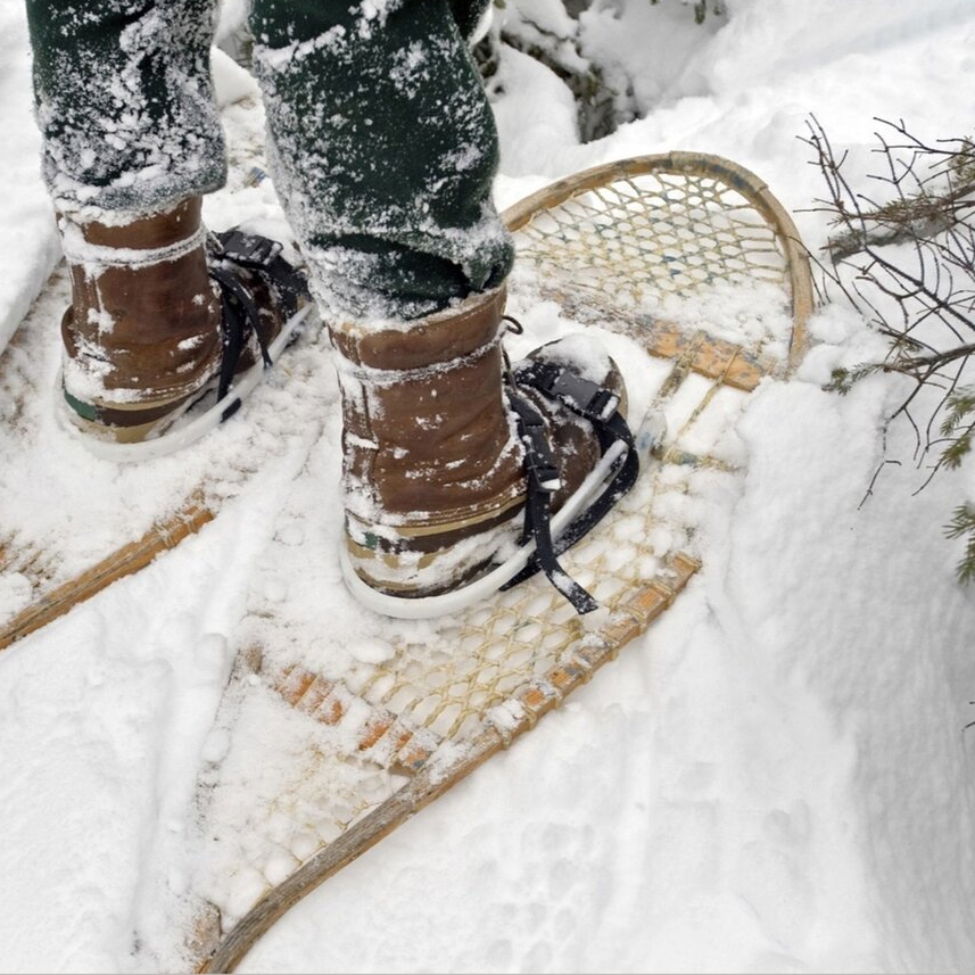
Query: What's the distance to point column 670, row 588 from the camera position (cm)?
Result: ~122.0 cm
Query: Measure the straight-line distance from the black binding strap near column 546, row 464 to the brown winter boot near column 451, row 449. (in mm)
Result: ~100 mm
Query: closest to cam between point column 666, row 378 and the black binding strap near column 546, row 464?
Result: the black binding strap near column 546, row 464
